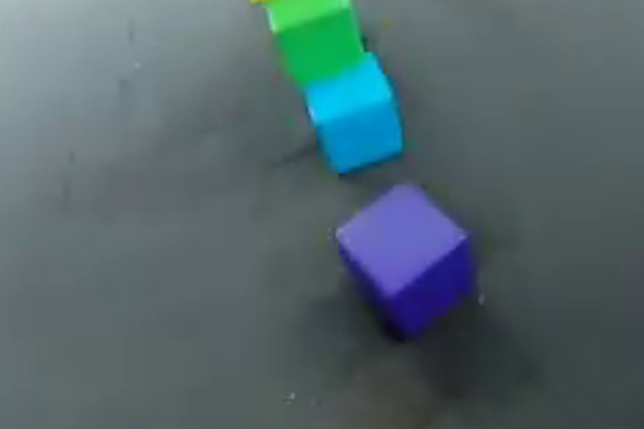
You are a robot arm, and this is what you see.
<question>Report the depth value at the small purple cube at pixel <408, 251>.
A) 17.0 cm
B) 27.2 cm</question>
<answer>A) 17.0 cm</answer>
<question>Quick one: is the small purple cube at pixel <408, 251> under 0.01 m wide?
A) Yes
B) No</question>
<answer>B) No</answer>
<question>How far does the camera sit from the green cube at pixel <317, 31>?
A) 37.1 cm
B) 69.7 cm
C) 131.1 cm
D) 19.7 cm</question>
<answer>D) 19.7 cm</answer>
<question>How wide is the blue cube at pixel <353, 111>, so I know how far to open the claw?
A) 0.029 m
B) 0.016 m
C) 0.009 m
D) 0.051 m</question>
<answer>A) 0.029 m</answer>
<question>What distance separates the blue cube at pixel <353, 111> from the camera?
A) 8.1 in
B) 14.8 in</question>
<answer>A) 8.1 in</answer>
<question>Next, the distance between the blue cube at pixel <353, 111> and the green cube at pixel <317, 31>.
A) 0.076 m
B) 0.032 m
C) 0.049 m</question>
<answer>B) 0.032 m</answer>
